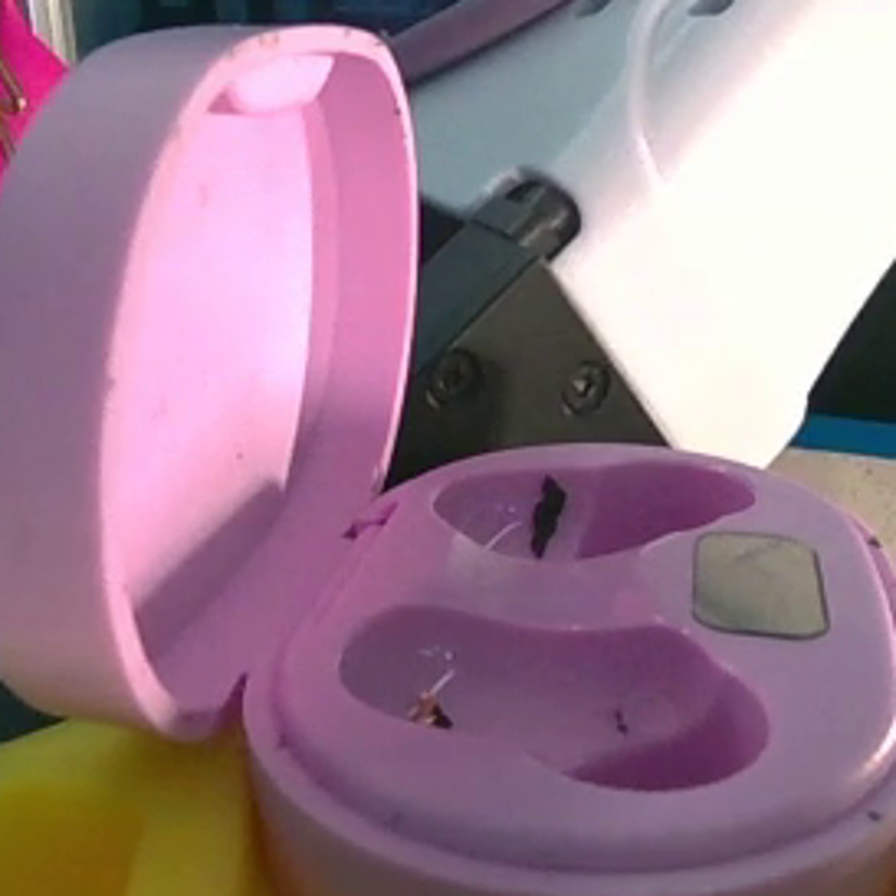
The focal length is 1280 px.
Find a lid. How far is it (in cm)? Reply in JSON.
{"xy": [192, 283], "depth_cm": 8.1}
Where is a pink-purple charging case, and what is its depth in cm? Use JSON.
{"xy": [585, 704], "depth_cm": 7.6}
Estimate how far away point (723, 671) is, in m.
0.074
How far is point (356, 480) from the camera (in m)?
0.100
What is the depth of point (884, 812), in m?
0.064
